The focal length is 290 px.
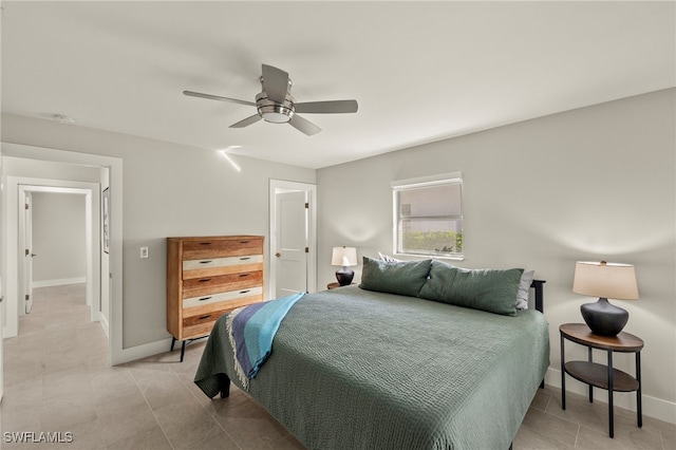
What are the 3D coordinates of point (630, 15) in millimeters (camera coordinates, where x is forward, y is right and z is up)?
(1454, 1460, 1048)

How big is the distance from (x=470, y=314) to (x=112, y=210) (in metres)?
3.65

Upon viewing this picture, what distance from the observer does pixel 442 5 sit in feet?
4.52

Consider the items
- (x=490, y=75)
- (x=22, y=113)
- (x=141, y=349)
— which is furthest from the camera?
(x=141, y=349)

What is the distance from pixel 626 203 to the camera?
2332 mm

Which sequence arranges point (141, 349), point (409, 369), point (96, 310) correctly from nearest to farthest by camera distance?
point (409, 369) < point (141, 349) < point (96, 310)

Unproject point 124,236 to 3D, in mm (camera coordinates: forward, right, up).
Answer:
(3158, -2323, -120)

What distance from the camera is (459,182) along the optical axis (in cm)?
338

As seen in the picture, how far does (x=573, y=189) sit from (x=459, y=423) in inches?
94.3

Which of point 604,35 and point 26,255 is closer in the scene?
point 604,35

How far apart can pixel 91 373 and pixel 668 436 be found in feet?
15.7

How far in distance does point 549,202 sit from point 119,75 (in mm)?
3617

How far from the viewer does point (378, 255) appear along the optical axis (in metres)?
4.10

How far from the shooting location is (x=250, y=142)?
351 cm

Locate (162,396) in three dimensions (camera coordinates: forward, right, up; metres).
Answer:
(2.49, -1.51, -1.47)

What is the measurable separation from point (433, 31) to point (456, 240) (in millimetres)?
2439

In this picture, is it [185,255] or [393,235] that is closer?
[185,255]

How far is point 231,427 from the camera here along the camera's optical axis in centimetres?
210

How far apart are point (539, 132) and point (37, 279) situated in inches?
393

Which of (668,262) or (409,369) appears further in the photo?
(668,262)

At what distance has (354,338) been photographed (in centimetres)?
183

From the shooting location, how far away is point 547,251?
2.71 meters

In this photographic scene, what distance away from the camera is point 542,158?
2738mm
